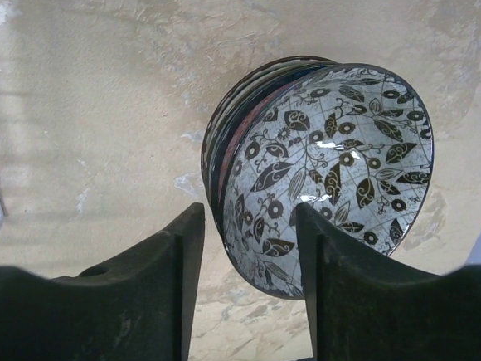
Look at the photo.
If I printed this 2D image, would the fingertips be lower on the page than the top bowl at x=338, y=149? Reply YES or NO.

YES.

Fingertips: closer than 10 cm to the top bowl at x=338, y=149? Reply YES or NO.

YES.

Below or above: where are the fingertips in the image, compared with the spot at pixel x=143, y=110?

Below.

